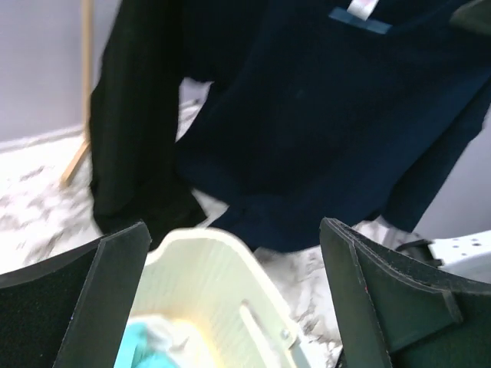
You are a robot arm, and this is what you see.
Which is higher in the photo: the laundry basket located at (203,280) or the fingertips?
the fingertips
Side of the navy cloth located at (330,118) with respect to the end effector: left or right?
right
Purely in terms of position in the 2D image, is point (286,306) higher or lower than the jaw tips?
lower
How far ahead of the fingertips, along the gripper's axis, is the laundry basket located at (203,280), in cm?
7 cm
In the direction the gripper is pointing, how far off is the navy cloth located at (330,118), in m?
0.27 m
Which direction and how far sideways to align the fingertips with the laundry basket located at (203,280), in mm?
48 mm left
